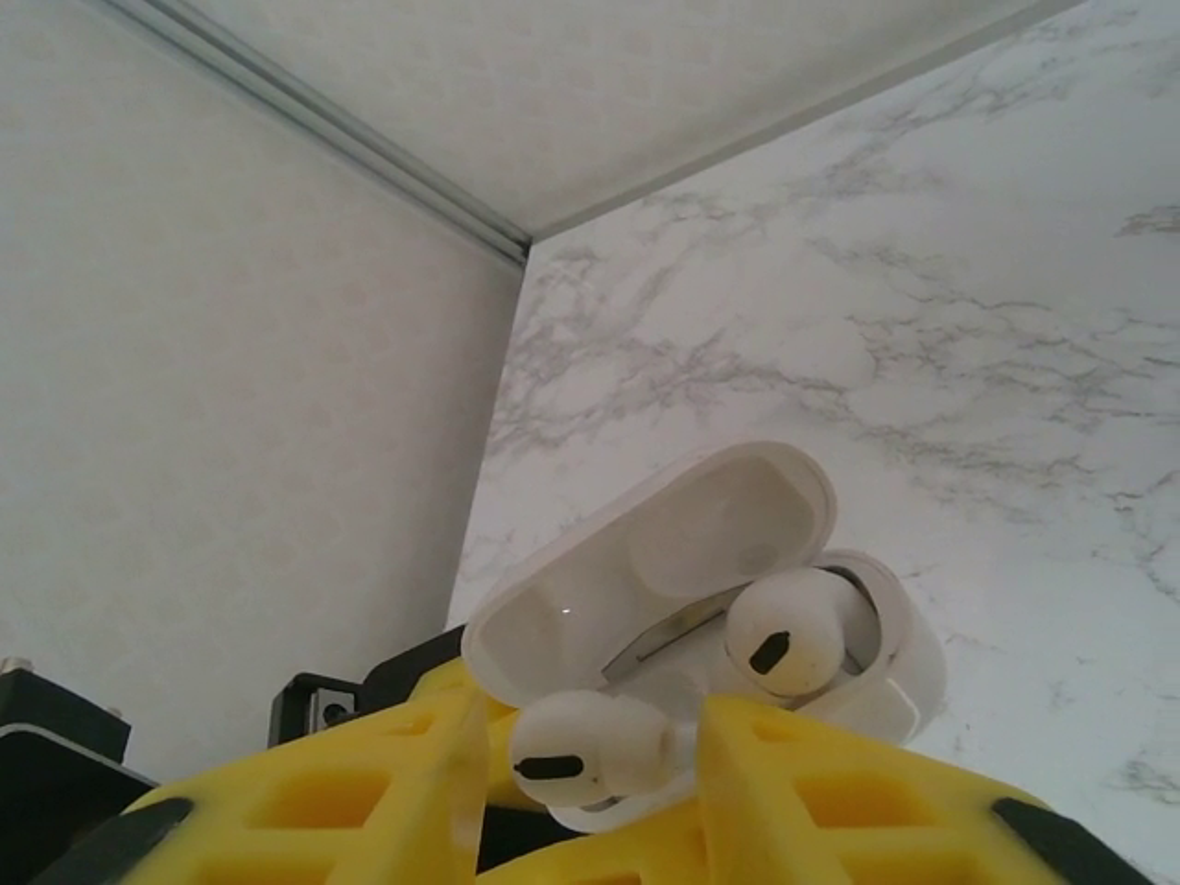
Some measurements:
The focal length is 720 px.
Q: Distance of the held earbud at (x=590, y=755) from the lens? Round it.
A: 9 centimeters
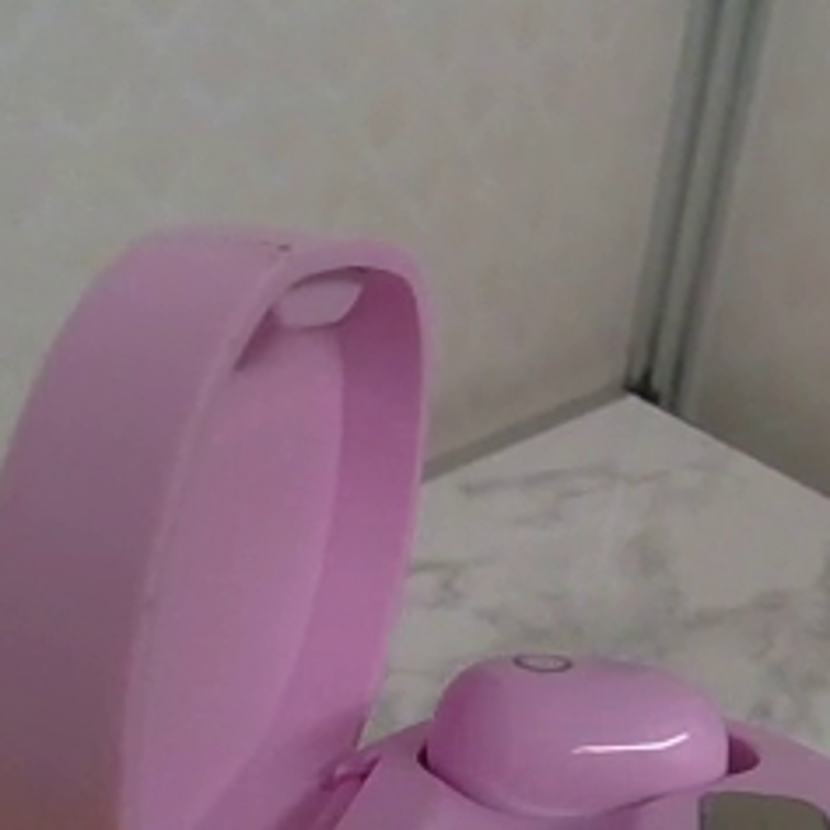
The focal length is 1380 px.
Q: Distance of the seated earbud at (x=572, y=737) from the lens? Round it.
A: 9 centimeters
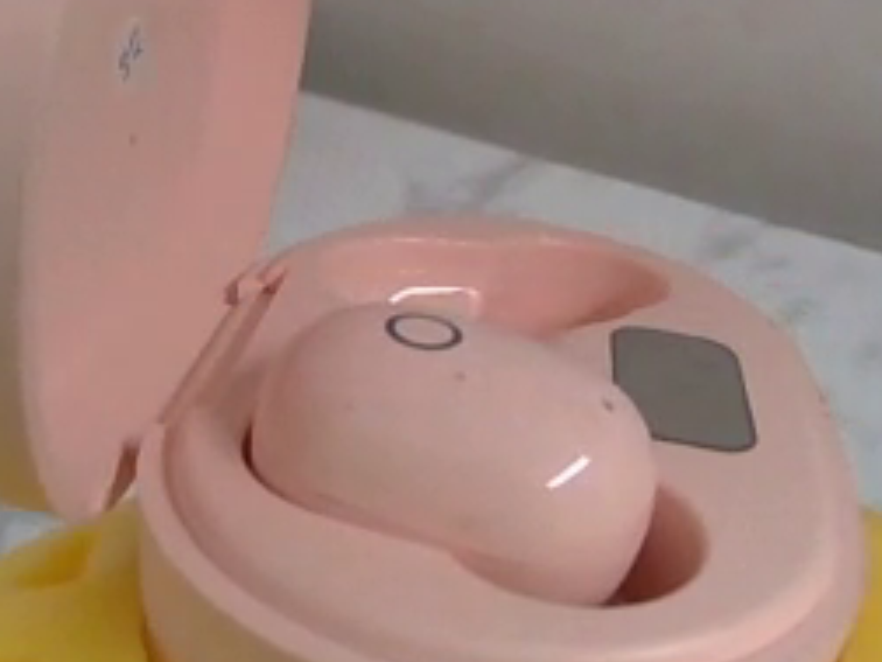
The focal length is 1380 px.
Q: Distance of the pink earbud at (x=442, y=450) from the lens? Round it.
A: 7 centimeters
